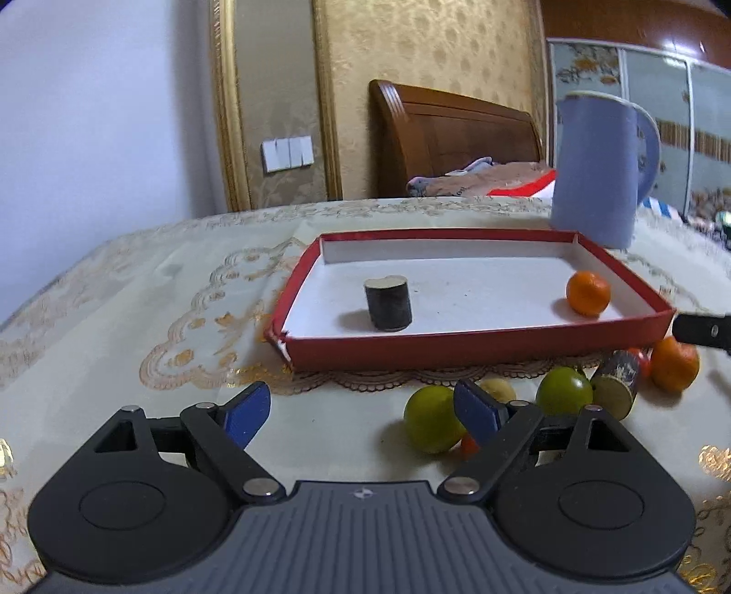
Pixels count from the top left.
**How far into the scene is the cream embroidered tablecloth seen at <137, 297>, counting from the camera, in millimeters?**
roughly 344 millimeters

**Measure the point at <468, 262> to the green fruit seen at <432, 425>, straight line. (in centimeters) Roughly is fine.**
roughly 25 centimeters

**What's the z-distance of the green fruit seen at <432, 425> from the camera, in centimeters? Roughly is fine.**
roughly 15 centimeters

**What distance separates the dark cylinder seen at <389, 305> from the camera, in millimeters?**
roughly 254 millimeters

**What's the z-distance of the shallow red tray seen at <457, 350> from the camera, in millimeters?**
roughly 206 millimeters

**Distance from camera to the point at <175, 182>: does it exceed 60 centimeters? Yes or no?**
yes

